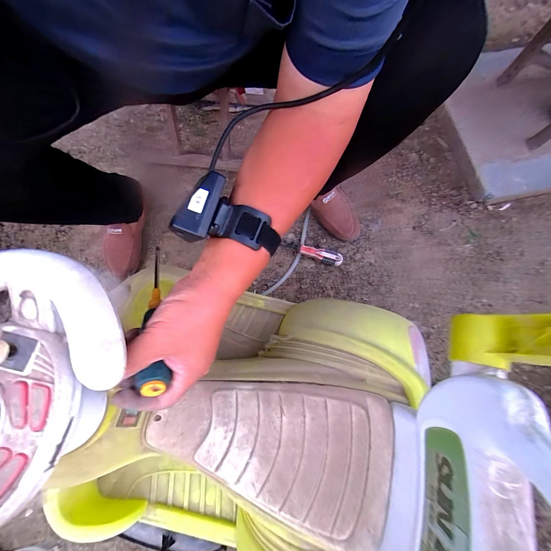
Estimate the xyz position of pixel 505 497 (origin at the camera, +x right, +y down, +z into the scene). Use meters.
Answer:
(0.168, 0.162, 0.189)

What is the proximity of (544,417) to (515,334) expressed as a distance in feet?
0.207

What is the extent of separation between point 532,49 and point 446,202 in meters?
0.485

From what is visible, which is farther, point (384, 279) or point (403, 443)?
point (384, 279)

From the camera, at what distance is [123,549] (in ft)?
1.687

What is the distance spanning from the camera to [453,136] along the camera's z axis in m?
0.788

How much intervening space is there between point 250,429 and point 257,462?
0.122ft

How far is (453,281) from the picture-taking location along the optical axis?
655mm

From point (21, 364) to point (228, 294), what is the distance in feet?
0.567

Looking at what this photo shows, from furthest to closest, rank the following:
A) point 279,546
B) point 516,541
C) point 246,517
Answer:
point 246,517
point 279,546
point 516,541

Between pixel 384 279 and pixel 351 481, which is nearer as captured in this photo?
pixel 351 481

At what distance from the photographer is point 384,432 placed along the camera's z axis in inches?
12.40

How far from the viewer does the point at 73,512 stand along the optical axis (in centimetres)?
37.4

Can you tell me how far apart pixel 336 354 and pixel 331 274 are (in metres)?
0.311

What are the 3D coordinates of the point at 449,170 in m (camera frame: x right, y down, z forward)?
(0.514, -0.310, 0.763)

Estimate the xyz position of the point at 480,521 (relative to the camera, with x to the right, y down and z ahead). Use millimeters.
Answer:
(152, 181, 191)

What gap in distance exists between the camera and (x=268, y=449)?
324 mm

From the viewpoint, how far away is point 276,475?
31.4 centimetres

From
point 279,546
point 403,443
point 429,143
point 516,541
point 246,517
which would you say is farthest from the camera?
point 429,143

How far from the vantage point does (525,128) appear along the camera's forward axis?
79.2 cm

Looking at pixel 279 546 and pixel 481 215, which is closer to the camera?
pixel 279 546

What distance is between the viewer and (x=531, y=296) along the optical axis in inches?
24.46

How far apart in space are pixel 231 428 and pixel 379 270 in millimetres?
514
